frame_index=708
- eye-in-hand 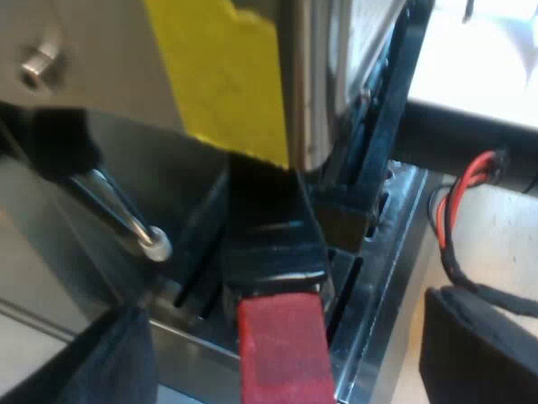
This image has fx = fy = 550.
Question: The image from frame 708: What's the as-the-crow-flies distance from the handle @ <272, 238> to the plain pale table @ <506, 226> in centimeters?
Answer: 28.4 centimetres

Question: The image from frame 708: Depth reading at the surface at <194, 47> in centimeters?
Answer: 9.9 centimetres

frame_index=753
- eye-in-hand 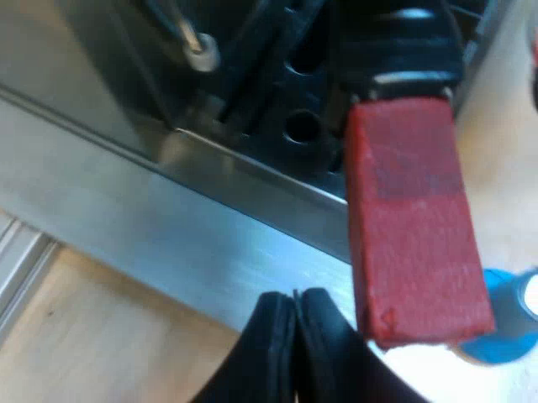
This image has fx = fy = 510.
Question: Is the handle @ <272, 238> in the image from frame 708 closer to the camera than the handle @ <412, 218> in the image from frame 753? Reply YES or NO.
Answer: NO

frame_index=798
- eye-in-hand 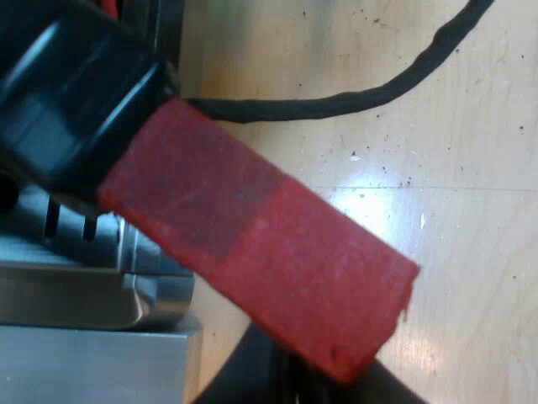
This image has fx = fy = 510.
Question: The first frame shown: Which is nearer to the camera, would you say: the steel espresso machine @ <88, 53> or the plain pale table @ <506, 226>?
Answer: the steel espresso machine

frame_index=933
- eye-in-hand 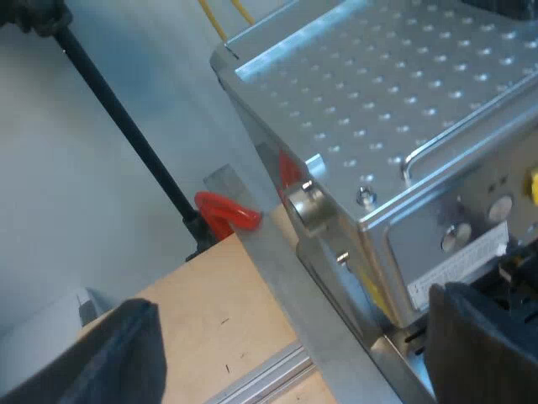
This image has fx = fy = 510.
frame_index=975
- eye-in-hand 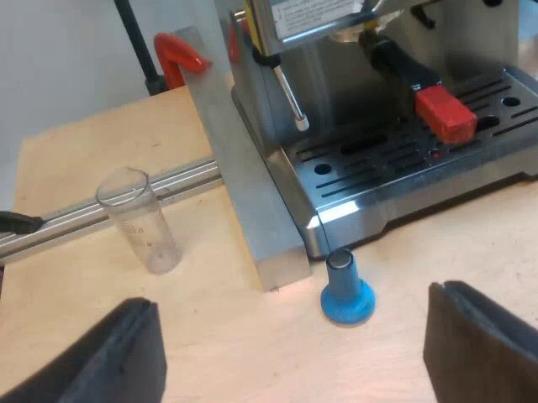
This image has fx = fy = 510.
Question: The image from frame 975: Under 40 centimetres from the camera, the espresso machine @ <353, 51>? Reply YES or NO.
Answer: NO

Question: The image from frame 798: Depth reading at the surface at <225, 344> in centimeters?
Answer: 25.6 centimetres

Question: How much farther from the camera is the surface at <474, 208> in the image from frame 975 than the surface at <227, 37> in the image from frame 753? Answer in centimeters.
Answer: 28.0 centimetres

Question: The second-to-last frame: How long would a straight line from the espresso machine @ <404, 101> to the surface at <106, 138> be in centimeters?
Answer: 80.4 centimetres

